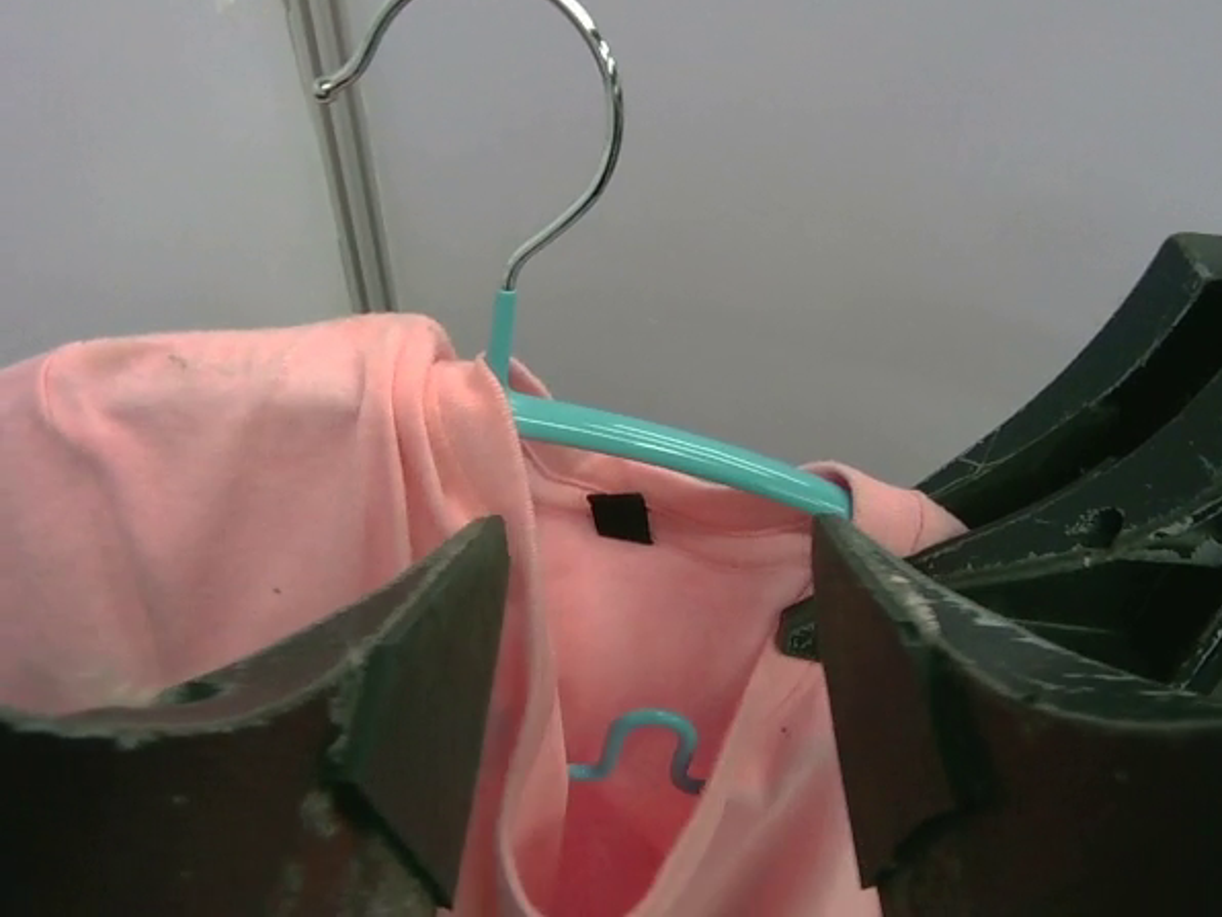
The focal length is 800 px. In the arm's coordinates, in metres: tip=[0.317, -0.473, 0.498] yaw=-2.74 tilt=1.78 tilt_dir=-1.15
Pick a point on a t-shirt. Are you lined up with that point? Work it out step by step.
T-shirt: pixel (212, 487)
Where the gripper would land if lowered vertically: (640, 809)
Gap right in the image ≈ -0.097 m
Gap up in the image ≈ 0.023 m
Image right, in the arm's axes = (cos(yaw), sin(yaw)) = (cos(-2.74), sin(-2.74)) = (-0.920, -0.391)
Image up, in the arm's axes = (-sin(yaw), cos(yaw)) = (0.391, -0.920)
Move = gap right × image right + gap up × image up = -0.097 × (-0.920, -0.391) + 0.023 × (0.391, -0.920) = (0.098, 0.017) m
Goal = tip + move = (0.317, -0.473) + (0.098, 0.017) = (0.415, -0.456) m
Length of the move = √(0.098² + 0.017²) = 0.099 m
Lined up (within 0.02 m)? 0.099 ≥ 0.02, so no
